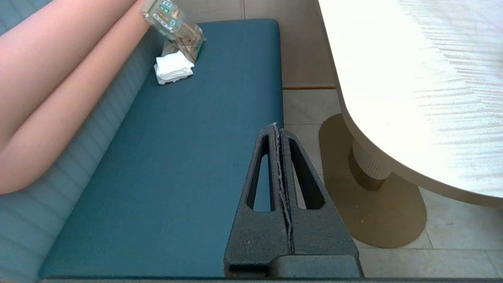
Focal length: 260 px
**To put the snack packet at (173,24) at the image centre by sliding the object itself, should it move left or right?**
right

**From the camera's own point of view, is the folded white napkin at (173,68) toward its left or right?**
left

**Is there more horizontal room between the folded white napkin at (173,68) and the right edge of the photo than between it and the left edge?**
yes

